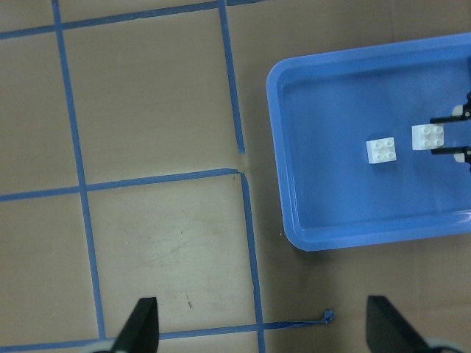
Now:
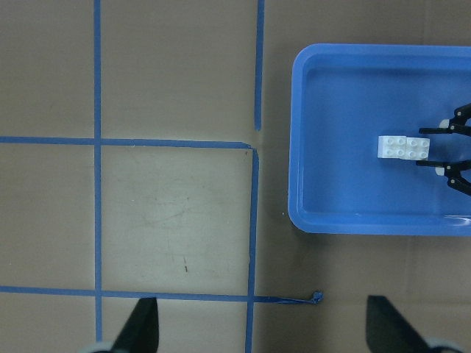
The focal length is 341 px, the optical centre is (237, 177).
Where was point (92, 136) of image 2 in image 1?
[76, 184]
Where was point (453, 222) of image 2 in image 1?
[459, 218]
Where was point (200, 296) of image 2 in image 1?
[208, 331]
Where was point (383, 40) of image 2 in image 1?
[354, 45]
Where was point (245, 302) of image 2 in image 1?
[255, 331]
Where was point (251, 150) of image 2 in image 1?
[238, 174]
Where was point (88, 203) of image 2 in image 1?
[82, 251]
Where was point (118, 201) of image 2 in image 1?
[112, 245]
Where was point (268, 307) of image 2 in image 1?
[279, 333]
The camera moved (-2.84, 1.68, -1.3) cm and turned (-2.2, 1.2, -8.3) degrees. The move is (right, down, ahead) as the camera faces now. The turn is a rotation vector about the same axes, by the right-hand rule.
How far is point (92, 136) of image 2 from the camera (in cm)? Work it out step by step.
Same point in image 1: (76, 184)
Lens distortion: small
With the camera's turn undone = (76, 184) rotated by (2.2, -1.2, 8.3) degrees = (69, 147)
Disparity in x = 69 - 92 = -23 px
Pixels from centre = 69 - 237 = -168 px
Depth = (focal length * move right - pixels from centre * move ahead) / disparity = (341 * (-2.84) - (-168) * (-1.3)) / (-23) = (-968.44 - 218.4) / (-23) = -1186.84 / (-23) = 51.6 cm
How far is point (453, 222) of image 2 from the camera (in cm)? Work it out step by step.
Same point in image 1: (459, 218)
Lens distortion: small
With the camera's turn undone = (459, 218) rotated by (2.2, -1.2, 8.3) degrees = (441, 235)
Disparity in y = 235 - 222 = 13 px
Pixels from centre = 235 - 177 = 58 px
Depth = (focal length * move down - pixels from centre * move ahead) / disparity = (341 * 1.68 - 58 * (-1.3)) / 13 = (572.88 - (-75.4)) / 13 = 648.28 / 13 = 49.9 cm
